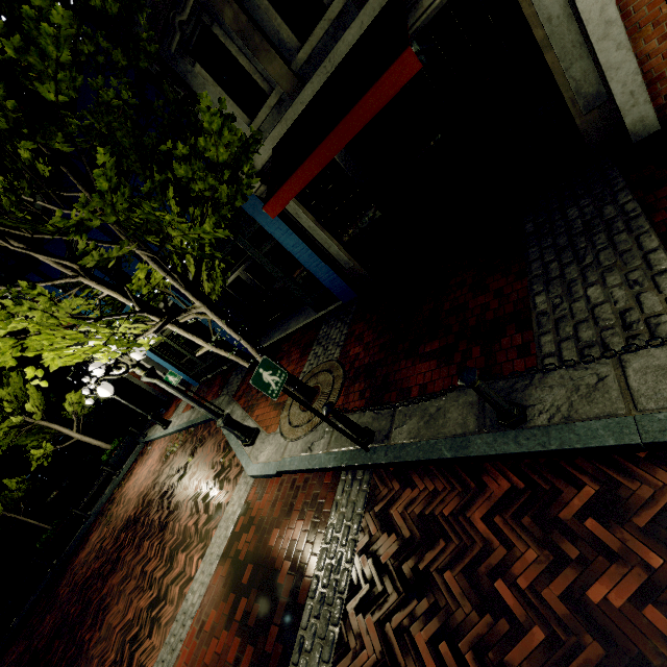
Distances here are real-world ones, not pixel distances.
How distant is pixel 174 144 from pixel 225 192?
1083mm

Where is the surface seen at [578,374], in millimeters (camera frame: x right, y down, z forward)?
(2337, 392, 3176)

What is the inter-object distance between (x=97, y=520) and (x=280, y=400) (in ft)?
38.1

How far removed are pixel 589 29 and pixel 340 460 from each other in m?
6.33

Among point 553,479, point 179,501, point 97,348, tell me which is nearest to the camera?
point 553,479

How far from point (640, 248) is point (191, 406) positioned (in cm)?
1402

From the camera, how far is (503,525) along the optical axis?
296 centimetres

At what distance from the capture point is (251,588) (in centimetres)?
471

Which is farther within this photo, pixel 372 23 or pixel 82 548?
pixel 82 548

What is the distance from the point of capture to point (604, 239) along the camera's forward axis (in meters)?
3.96

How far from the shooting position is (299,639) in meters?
3.68

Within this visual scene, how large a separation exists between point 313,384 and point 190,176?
4325 millimetres

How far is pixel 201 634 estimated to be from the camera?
15.9 ft

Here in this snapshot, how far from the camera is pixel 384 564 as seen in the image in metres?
3.54

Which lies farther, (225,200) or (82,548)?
(82,548)

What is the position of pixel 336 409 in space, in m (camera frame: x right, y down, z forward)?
(0.03, 1.00, 4.40)

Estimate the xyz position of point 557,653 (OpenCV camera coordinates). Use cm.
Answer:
(151, 217, 226)

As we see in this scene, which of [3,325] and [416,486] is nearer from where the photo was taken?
[416,486]

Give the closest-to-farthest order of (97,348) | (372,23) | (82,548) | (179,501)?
(97,348) → (372,23) → (179,501) → (82,548)

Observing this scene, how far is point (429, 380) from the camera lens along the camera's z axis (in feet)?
15.1

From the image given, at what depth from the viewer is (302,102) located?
5.58m

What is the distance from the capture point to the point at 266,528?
209 inches

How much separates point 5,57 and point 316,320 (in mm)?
7264
